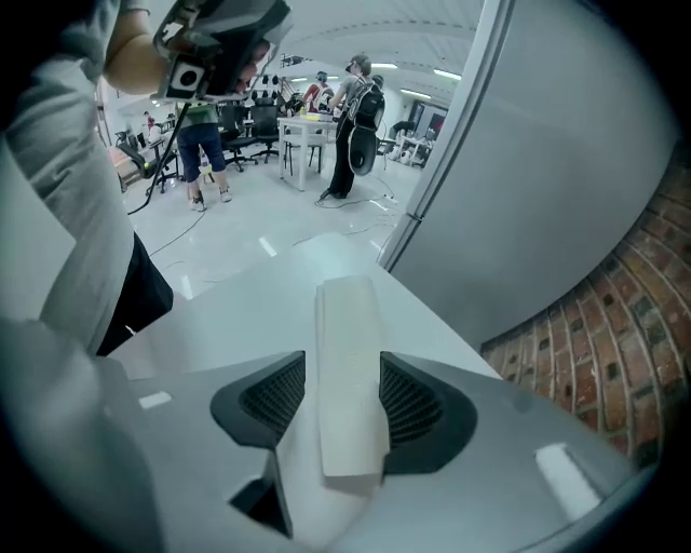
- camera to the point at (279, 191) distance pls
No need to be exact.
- 1.8 m
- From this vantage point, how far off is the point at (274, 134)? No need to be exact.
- 2.1 m
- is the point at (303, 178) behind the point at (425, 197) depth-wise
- yes
